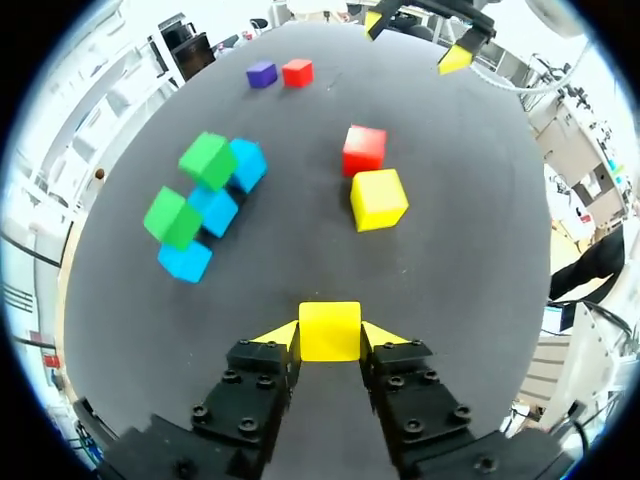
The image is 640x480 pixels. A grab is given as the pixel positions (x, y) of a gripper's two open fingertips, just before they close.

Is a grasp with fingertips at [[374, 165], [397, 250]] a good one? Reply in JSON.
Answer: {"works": false, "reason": "blocked"}

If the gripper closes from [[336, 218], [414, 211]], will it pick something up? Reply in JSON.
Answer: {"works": true}

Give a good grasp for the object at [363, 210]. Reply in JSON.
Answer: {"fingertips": [[338, 216], [407, 197]]}

